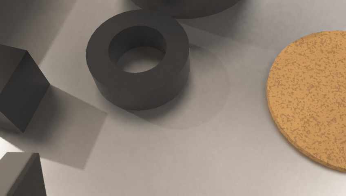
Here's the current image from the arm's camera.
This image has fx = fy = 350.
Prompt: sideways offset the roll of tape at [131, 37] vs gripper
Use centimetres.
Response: Left: 3.3 centimetres

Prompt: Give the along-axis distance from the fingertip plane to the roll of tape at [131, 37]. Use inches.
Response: 4.5 inches

